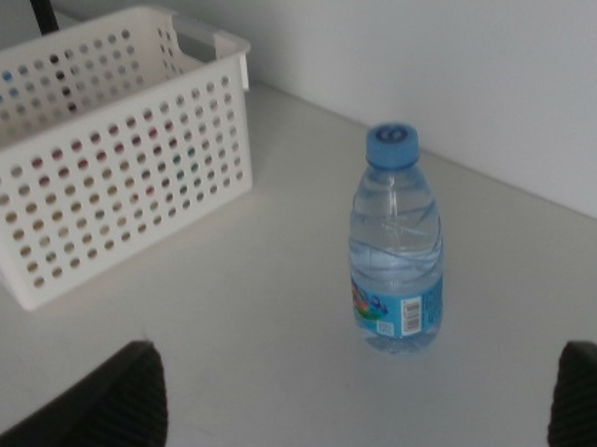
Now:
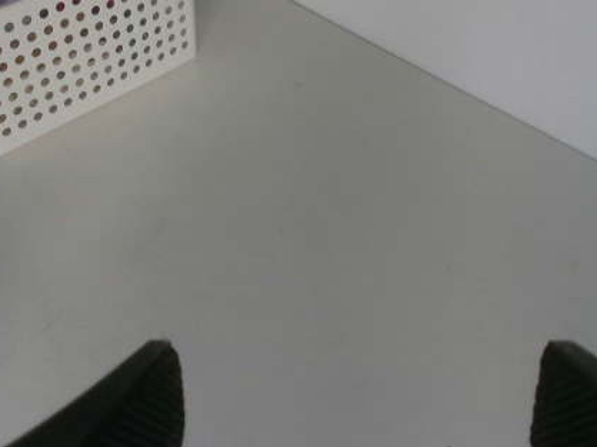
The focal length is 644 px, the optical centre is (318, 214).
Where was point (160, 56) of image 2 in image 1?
[213, 188]
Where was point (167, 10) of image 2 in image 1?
[218, 138]
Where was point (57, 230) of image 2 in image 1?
hidden
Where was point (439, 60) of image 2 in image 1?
[530, 169]
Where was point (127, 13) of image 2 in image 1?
[173, 142]
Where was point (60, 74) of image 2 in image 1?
[99, 214]
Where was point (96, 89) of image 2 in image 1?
[141, 228]
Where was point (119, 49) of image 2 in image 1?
[165, 182]
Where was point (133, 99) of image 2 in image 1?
[183, 237]
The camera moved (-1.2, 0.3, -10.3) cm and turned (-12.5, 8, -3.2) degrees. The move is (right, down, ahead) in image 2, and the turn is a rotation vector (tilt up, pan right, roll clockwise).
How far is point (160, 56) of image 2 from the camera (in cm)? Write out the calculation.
In image 1: (213, 188)
Lens distortion: small
Without the rotation = (213, 188) rotated by (12.5, -8, 3.2) degrees = (118, 31)
Shift in x = 118 - 160 = -42 px
Pixels from centre = 118 - 318 = -200 px
Depth = (focal length * move right - pixels from centre * move ahead) / shift = (644 * (-1.2) - (-200) * (-10.3)) / (-42) = (-772.8 - 2060) / (-42) = -2832.8 / (-42) = 67.4 cm
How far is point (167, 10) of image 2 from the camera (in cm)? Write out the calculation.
In image 1: (218, 138)
Lens distortion: small
Without the rotation = (218, 138) rotated by (12.5, -8, 3.2) degrees = (124, -25)
Shift in x = 124 - 167 = -43 px
Pixels from centre = 124 - 318 = -194 px
Depth = (focal length * move right - pixels from centre * move ahead) / shift = (644 * (-1.2) - (-194) * (-10.3)) / (-43) = (-772.8 - 1998.2) / (-43) = -2771 / (-43) = 64.4 cm
